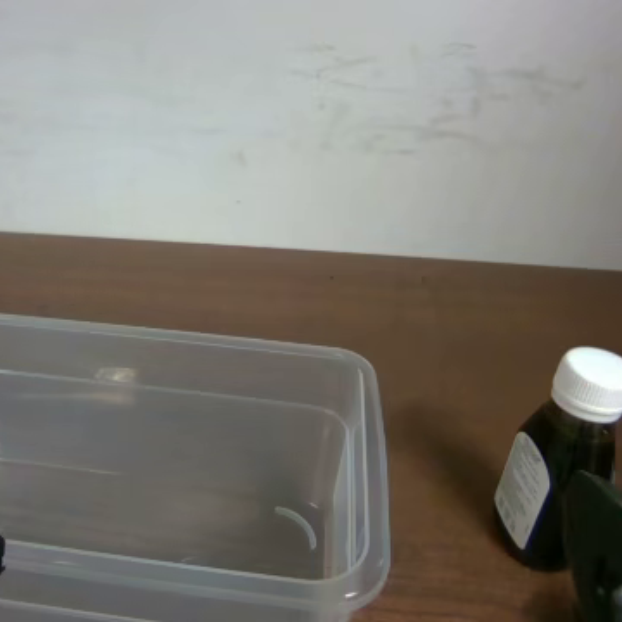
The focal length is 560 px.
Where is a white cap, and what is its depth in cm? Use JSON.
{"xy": [595, 382], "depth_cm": 23.2}
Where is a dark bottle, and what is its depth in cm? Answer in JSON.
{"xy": [564, 443], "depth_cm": 24.9}
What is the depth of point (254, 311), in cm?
50.6
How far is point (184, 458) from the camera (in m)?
0.312
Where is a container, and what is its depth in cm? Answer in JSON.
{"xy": [170, 455], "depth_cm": 31.2}
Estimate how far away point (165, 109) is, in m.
0.586
